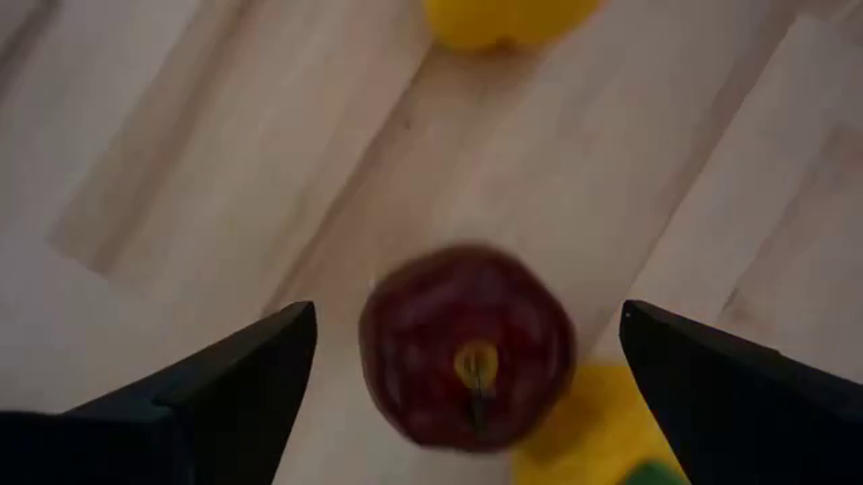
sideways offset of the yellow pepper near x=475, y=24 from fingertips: right: 0.5 cm
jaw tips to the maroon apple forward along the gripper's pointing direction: 3.3 cm
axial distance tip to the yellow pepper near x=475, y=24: 8.3 cm
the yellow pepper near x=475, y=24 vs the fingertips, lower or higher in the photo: higher
